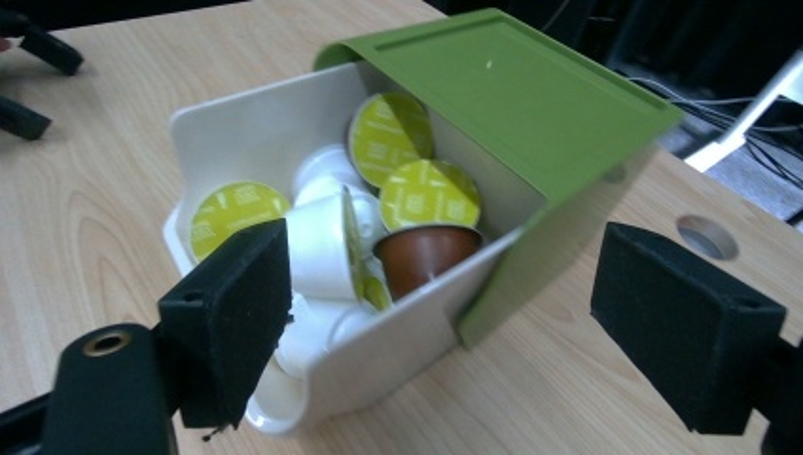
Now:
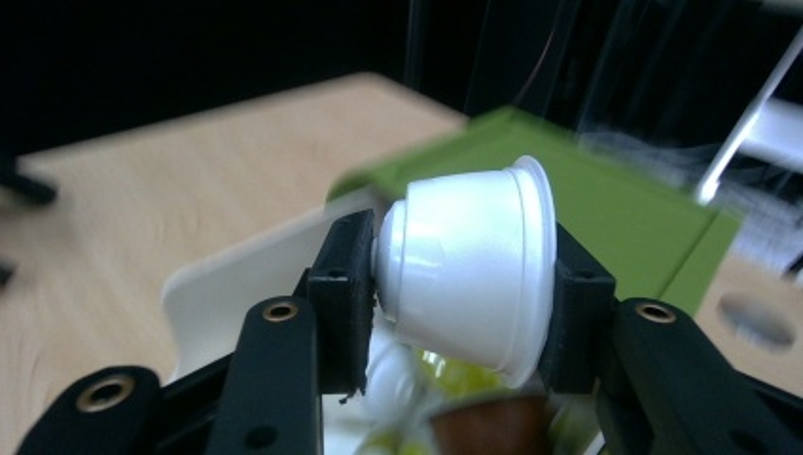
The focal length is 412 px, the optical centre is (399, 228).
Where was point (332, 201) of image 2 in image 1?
[318, 71]
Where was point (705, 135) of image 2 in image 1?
[738, 89]
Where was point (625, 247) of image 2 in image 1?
[563, 125]
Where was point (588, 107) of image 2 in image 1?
[621, 43]
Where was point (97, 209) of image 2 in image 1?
[117, 82]
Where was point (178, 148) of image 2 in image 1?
[193, 35]
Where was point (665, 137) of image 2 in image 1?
[699, 86]
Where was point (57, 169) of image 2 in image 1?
[80, 45]
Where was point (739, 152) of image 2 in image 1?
[771, 109]
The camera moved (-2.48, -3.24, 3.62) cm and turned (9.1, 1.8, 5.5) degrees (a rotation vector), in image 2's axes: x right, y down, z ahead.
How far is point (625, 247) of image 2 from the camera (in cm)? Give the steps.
Match in image 1: (563, 125)
Lens distortion: small
With the camera's turn undone = (563, 125) rotated by (-9.1, -1.8, -5.5) degrees = (537, 179)
Parallax in x = 537 - 625 = -88 px
Pixels from centre = 537 - 399 = 138 px
Depth = (focal length * move right - pixels from centre * move ahead) / parallax = (412 * (-2.48) - 138 * 3.62) / (-88) = (-1021.76 - 499.56) / (-88) = -1521.32 / (-88) = 17.3 cm
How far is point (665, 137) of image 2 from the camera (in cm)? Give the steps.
Match in image 1: (699, 86)
Lens distortion: small
With the camera's turn undone = (699, 86) rotated by (-9.1, -1.8, -5.5) degrees = (656, 133)
Parallax in x = 656 - 665 = -9 px, too small to triangulate
Depth by eye ≈ 198.8 cm
